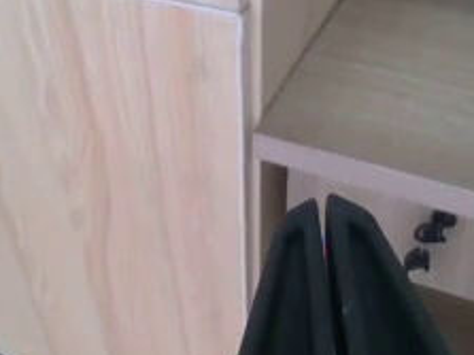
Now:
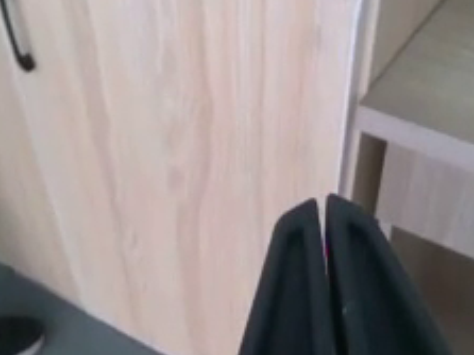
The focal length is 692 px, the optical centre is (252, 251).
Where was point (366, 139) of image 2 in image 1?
[266, 166]
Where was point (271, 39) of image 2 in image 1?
[154, 72]
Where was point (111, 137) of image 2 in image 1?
[4, 182]
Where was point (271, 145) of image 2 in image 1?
[170, 179]
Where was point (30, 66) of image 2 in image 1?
out of view
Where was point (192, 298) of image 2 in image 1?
[112, 337]
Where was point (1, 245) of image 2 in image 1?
out of view
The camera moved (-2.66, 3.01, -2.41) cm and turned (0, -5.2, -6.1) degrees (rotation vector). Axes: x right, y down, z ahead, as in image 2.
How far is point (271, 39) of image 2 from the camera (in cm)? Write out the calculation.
In image 1: (154, 72)
Lens distortion: small
Without the rotation = (154, 72) rotated by (0, 5.2, 6.1) degrees = (237, 67)
Shift in x = 237 - 271 = -34 px
Pixels from centre = 237 - 252 = -15 px
Depth = (focal length * move right - pixels from centre * move ahead) / shift = (692 * (-2.66) - (-15) * (-2.41)) / (-34) = (-1840.72 - 36.15) / (-34) = -1876.87 / (-34) = 55.2 cm
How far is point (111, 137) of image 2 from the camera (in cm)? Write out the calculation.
In image 1: (4, 182)
Lens distortion: small
Without the rotation = (4, 182) rotated by (0, 5.2, 6.1) degrees = (81, 162)
Shift in x = 81 - 111 = -30 px
Pixels from centre = 81 - 252 = -171 px
Depth = (focal length * move right - pixels from centre * move ahead) / shift = (692 * (-2.66) - (-171) * (-2.41)) / (-30) = (-1840.72 - 412.11) / (-30) = -2252.83 / (-30) = 75.1 cm
